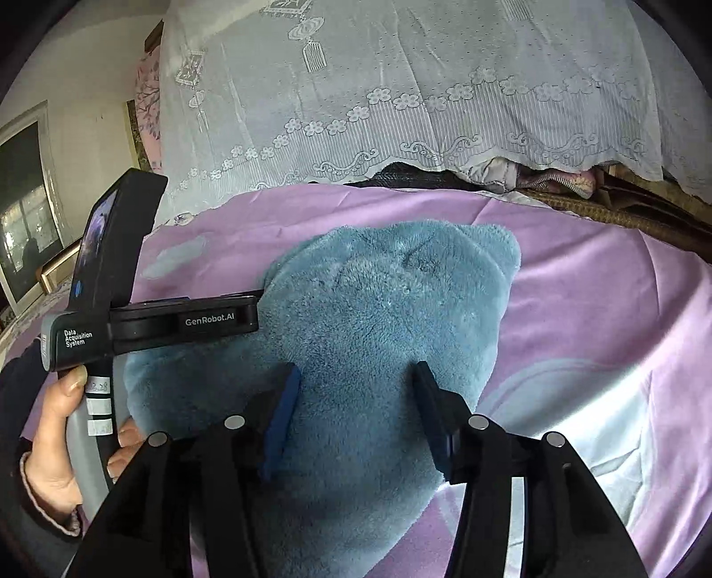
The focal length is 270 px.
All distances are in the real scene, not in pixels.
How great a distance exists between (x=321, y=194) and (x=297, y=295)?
39.3cm

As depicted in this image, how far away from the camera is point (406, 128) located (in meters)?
0.48

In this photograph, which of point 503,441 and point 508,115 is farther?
point 508,115

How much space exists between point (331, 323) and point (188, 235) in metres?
0.55

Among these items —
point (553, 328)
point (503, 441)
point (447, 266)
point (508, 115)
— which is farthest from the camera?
point (508, 115)

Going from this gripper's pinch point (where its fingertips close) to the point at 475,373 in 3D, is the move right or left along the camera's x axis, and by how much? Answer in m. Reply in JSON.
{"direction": "right", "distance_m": 0.057}

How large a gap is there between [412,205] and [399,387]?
33.1cm

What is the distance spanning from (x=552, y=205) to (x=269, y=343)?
1.597ft

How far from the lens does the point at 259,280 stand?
297mm

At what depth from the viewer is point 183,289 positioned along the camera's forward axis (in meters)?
0.30

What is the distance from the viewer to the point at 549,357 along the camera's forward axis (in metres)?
0.16

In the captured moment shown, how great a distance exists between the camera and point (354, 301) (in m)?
0.14

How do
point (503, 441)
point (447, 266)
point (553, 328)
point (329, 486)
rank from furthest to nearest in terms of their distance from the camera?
point (553, 328), point (447, 266), point (329, 486), point (503, 441)

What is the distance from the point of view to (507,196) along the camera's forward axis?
1.255ft

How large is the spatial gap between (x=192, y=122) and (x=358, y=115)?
60.7 centimetres

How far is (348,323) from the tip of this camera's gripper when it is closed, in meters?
0.03

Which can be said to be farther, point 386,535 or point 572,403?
point 572,403

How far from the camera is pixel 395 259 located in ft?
0.52

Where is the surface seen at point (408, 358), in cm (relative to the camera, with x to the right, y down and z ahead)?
(2.3, 2.6, 12.1)

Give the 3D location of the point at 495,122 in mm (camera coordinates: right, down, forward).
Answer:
(249, -324, 367)

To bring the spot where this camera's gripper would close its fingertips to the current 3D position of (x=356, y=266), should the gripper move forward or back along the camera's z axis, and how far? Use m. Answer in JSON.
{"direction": "forward", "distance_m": 0.024}

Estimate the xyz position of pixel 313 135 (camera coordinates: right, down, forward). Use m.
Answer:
(-0.108, -0.402, 0.564)

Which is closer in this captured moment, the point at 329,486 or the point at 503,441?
the point at 503,441

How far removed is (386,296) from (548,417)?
4.81 inches

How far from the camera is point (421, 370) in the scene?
0.11 m

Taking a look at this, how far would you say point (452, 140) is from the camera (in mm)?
439

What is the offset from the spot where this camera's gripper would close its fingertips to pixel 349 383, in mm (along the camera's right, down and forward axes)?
(-5, -2, -16)
